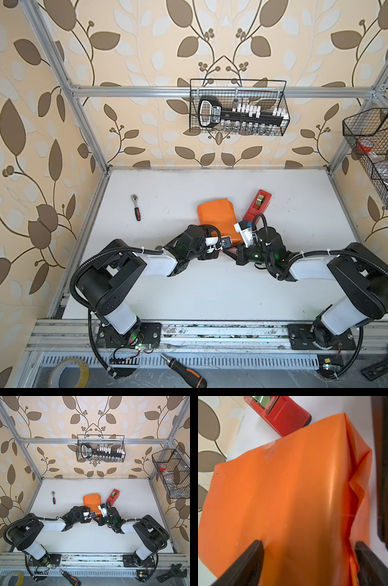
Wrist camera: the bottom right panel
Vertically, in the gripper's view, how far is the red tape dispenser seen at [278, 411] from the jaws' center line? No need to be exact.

9cm up

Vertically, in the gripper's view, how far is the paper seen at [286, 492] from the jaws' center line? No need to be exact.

3cm up

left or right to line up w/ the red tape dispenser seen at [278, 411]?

left

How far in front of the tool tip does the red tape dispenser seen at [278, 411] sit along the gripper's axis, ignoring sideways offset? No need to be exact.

15cm

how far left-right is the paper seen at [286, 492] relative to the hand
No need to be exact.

2cm left

